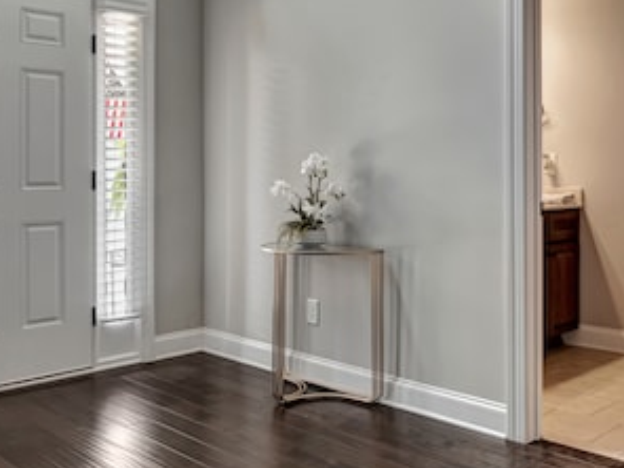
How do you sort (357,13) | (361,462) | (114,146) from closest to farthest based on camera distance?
(361,462)
(357,13)
(114,146)

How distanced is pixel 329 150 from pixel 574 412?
5.80 feet

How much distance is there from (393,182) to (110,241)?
5.92 ft

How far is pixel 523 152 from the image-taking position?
3034 mm

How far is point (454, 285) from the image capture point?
3.38 metres

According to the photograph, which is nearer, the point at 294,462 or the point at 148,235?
the point at 294,462

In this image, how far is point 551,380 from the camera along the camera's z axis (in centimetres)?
411

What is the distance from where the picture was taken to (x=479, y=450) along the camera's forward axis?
3.10 m

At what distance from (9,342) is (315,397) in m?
1.65

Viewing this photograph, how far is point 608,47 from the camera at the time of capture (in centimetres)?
459

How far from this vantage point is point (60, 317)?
4223 mm

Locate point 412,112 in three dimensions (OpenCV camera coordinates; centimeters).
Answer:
(48, -58, 348)

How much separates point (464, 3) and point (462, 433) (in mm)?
1896

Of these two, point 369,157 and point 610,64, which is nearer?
point 369,157

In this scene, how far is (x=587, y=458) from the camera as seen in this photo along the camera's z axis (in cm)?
299

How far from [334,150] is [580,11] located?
83.0 inches

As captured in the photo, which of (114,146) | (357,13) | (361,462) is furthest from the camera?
(114,146)

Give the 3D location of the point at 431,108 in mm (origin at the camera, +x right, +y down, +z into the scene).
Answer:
(558, -587, 3396)

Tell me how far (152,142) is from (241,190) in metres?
0.61

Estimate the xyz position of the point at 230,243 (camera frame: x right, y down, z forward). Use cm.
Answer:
(-50, 5, 464)

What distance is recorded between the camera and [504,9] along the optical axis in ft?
9.96

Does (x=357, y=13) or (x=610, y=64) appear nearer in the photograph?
(x=357, y=13)

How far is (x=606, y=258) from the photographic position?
15.6ft
